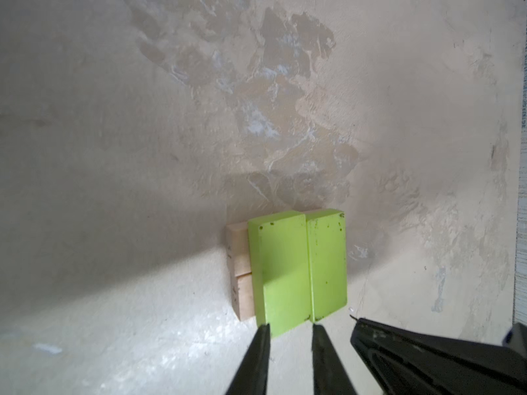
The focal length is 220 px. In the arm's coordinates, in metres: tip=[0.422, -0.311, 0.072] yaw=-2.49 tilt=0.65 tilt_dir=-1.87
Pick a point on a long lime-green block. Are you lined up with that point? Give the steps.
Long lime-green block: pixel (277, 232)
Where the gripper would land, going straight down: (264, 291)
Gap right in the image ≈ 0.008 m
Gap up in the image ≈ 0.028 m
Image right, in the arm's axes = (cos(yaw), sin(yaw)) = (cos(-2.49), sin(-2.49)) = (-0.795, -0.606)
Image up, in the arm's axes = (-sin(yaw), cos(yaw)) = (0.606, -0.795)
Move = gap right × image right + gap up × image up = 0.008 × (-0.795, -0.606) + 0.028 × (0.606, -0.795) = (0.011, -0.027) m
New position = tip + move = (0.422, -0.311) + (0.011, -0.027) = (0.433, -0.338) m
Distance to move = √(0.011² + (-0.027)²) = 0.029 m
Lined up (within 0.02 m)? 0.029 ≥ 0.02, so no
